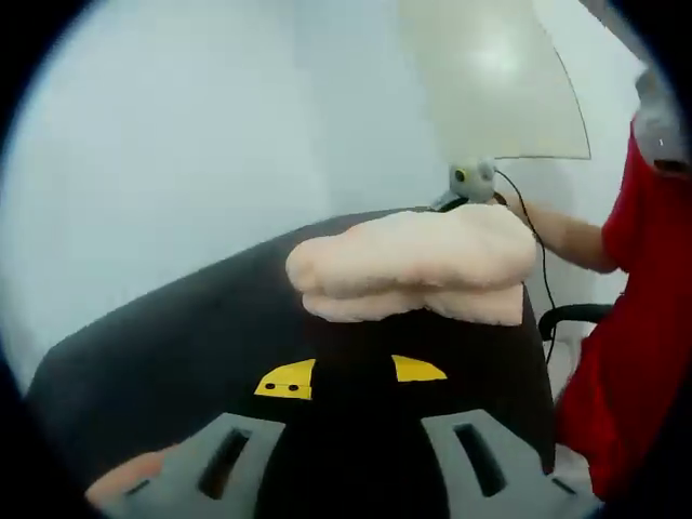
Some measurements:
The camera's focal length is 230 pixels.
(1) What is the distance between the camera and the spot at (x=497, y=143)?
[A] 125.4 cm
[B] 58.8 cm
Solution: B
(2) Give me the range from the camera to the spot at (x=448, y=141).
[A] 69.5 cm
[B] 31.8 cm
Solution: A
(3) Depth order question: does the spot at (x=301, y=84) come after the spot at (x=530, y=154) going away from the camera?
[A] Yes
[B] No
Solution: A
